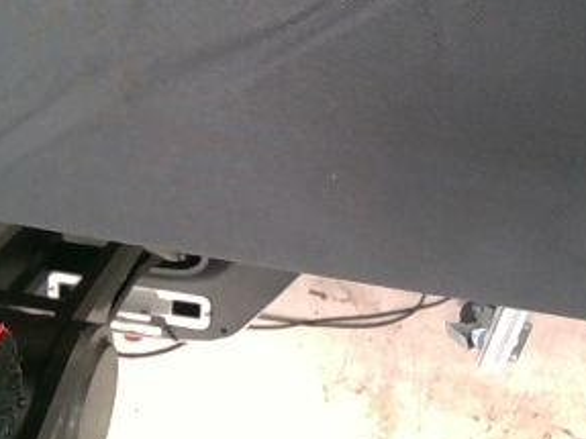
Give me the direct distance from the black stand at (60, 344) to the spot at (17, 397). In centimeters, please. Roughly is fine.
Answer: It comes to 24cm.
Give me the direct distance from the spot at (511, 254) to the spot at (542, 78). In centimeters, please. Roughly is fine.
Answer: It comes to 6cm.
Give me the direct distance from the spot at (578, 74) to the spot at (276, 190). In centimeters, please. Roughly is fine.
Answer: It comes to 9cm.
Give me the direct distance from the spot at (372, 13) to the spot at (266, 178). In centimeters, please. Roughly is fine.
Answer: It comes to 6cm.
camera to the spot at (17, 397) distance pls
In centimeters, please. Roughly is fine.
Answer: Its depth is about 10cm.
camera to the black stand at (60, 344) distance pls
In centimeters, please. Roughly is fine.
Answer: The depth is 33cm.
